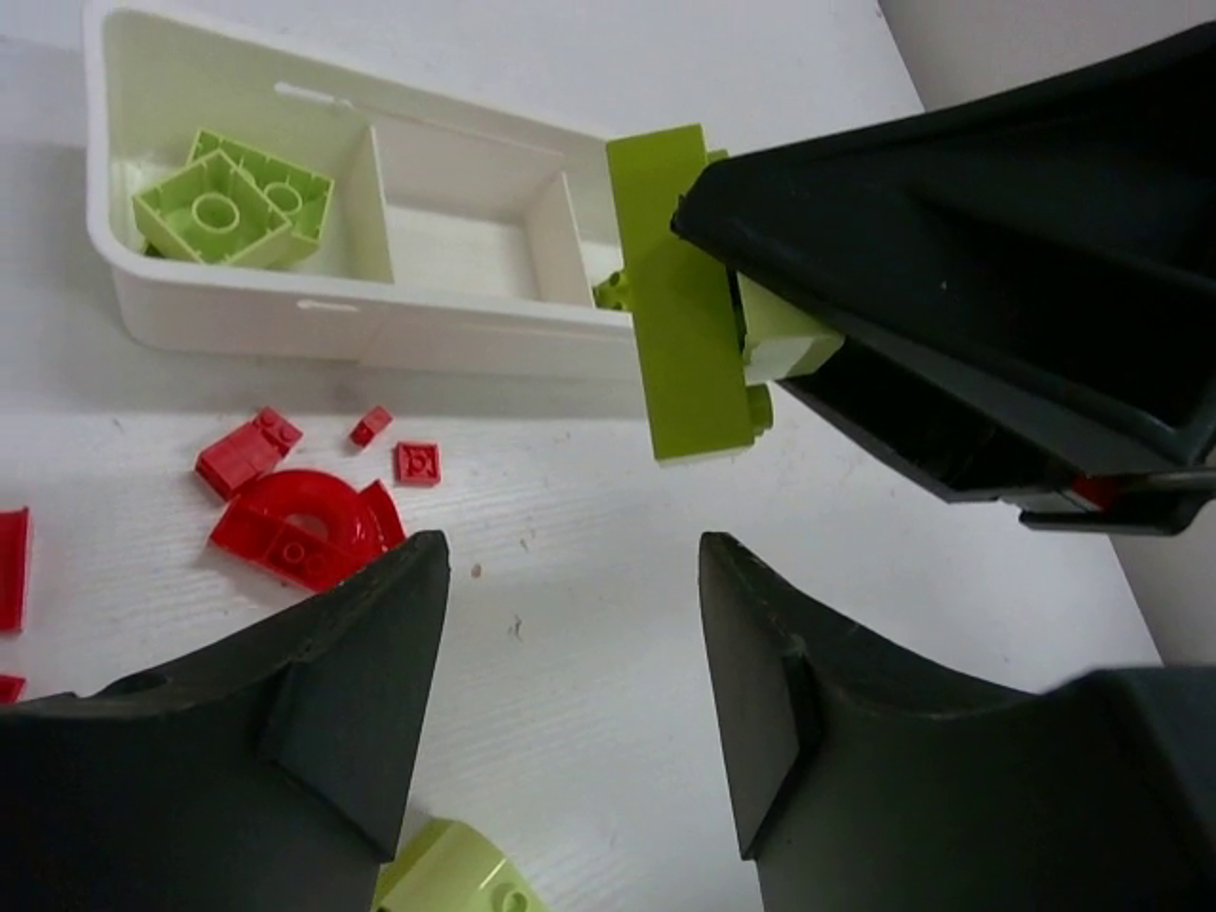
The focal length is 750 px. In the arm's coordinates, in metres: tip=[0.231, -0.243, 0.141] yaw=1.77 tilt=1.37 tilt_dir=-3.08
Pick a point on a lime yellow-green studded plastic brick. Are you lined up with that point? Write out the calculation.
Lime yellow-green studded plastic brick: at (204, 213)
Going straight down, the gripper lands at: (378, 662)
Offset right in the image ≈ -0.085 m
Offset up in the image ≈ 0.121 m
Image right, in the arm's axes = (cos(yaw), sin(yaw)) = (cos(1.77), sin(1.77)) = (-0.198, 0.980)
Image up, in the arm's axes = (-sin(yaw), cos(yaw)) = (-0.980, -0.198)
Move = offset right * image right + offset up * image up = -0.085 * (-0.198, 0.980) + 0.121 * (-0.980, -0.198) = (-0.102, -0.107) m
New position = tip + move = (0.231, -0.243) + (-0.102, -0.107) = (0.129, -0.350) m
Length of the move = sqrt((-0.102)^2 + (-0.107)^2) = 0.148 m
Lined up (within 0.02 m)? 0.148 >= 0.02, so no
